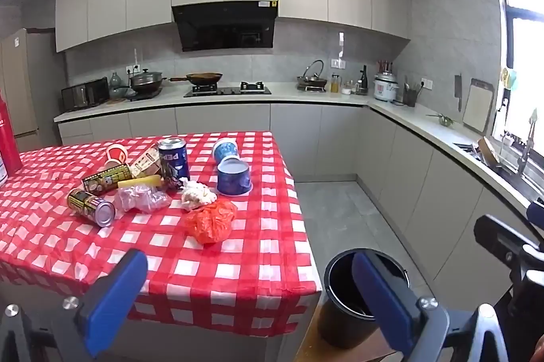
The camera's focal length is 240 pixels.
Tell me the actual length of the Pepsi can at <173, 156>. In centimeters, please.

11.7cm end to end.

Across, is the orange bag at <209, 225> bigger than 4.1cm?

yes

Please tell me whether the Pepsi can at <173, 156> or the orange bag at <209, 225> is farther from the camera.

The Pepsi can is the farther one.

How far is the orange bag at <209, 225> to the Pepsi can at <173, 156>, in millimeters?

Somewhere around 201mm.

